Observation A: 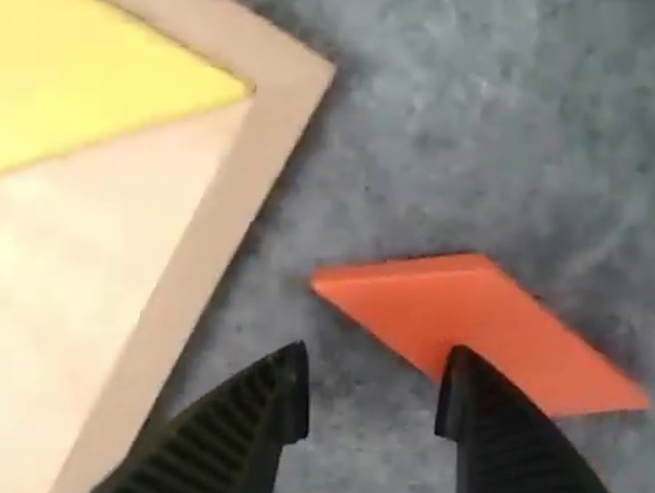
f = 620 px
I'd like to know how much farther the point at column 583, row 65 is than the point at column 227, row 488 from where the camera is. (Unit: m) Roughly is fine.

0.03 m.

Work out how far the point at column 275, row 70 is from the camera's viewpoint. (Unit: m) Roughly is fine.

0.11 m.

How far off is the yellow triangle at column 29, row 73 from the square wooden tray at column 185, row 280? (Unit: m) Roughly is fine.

0.04 m.

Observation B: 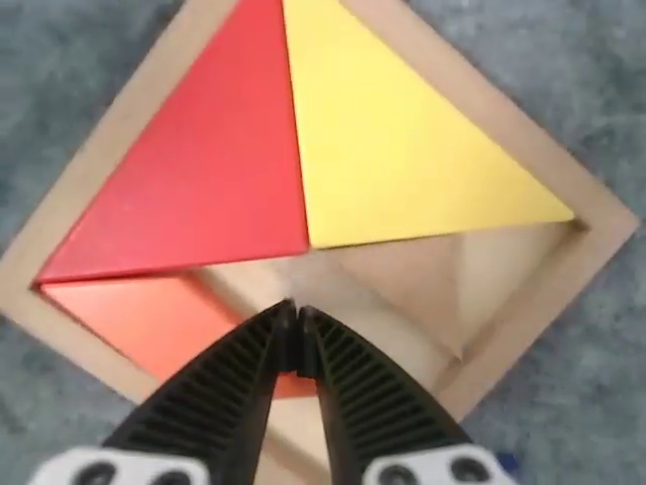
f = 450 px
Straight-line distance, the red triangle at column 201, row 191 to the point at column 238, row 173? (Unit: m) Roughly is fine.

0.01 m.

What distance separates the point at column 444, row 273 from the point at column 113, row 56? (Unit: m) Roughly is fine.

0.10 m.

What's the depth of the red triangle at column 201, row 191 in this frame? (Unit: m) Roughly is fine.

0.11 m.

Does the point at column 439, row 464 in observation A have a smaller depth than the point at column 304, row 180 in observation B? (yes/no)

No.

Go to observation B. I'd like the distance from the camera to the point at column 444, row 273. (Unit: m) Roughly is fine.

0.12 m.

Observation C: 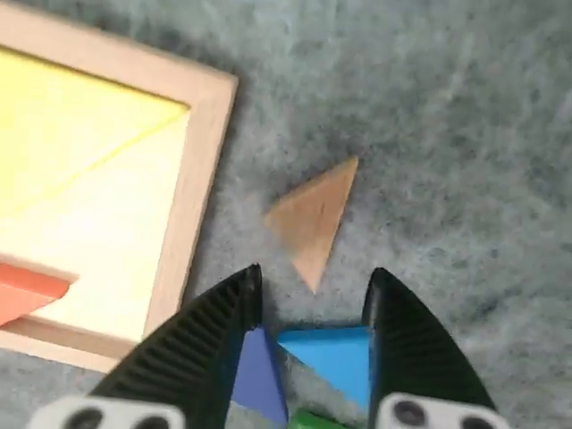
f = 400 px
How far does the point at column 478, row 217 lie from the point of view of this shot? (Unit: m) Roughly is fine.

0.13 m.

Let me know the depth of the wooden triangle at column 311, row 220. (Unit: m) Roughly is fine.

0.13 m.

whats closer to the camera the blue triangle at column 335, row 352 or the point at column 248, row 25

The point at column 248, row 25.

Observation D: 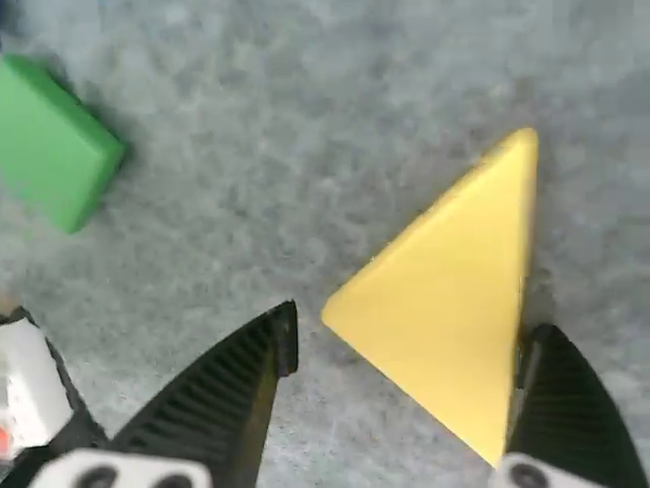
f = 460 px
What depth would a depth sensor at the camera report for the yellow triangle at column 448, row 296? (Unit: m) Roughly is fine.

0.11 m.

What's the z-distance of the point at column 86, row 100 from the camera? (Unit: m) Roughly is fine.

0.12 m.

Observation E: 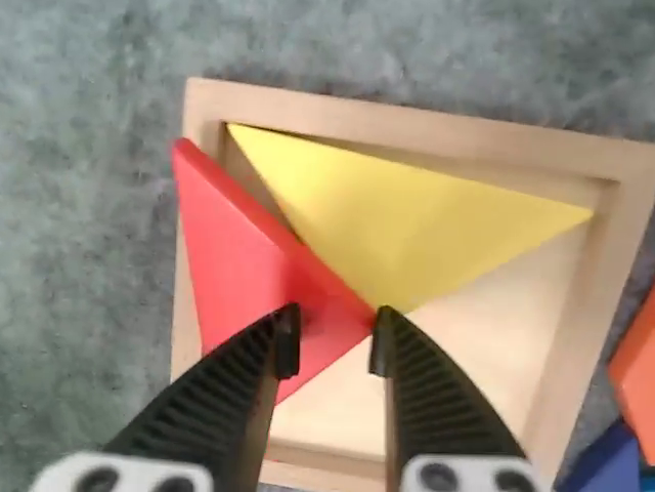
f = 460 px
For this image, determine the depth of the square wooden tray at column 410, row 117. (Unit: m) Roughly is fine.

0.11 m.

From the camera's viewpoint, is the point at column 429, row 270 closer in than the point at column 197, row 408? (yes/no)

No.

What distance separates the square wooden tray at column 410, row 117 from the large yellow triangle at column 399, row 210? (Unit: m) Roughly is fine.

0.02 m.

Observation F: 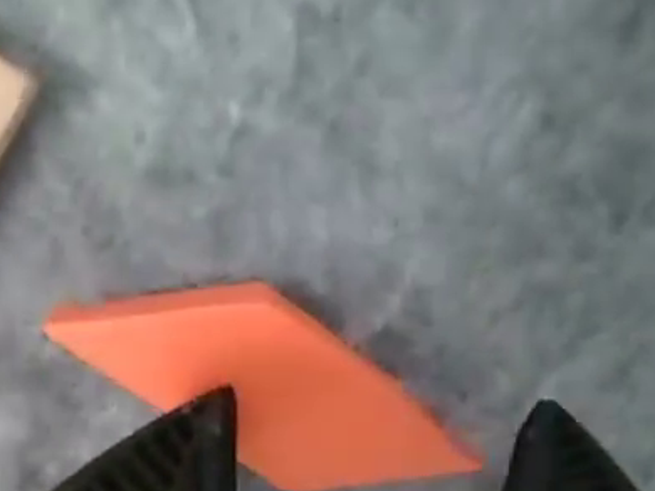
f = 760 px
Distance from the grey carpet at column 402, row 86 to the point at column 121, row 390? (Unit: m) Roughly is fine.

0.07 m.

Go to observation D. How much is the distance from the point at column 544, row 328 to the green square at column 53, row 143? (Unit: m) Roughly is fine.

0.13 m.

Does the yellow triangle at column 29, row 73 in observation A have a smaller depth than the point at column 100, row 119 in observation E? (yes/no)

Yes.

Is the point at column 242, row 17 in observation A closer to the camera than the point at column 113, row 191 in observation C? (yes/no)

Yes.

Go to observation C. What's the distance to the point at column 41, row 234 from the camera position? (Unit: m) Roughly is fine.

0.14 m.

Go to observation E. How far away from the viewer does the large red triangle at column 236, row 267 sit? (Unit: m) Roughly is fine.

0.12 m.

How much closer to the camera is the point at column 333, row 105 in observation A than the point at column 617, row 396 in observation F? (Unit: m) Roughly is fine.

0.02 m.

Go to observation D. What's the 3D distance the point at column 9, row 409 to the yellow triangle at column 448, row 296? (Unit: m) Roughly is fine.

0.18 m.

